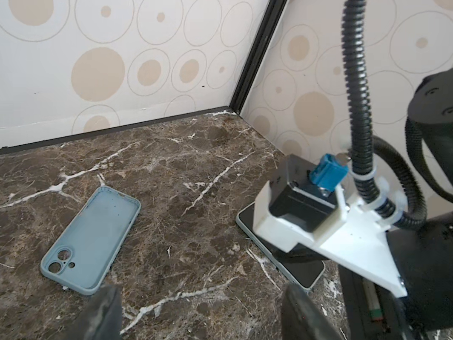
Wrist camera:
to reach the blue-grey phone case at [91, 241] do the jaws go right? No
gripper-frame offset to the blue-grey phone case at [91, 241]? Left 14.1 cm; down 20.2 cm; forward 22.6 cm
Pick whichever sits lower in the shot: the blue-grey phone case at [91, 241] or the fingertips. The fingertips
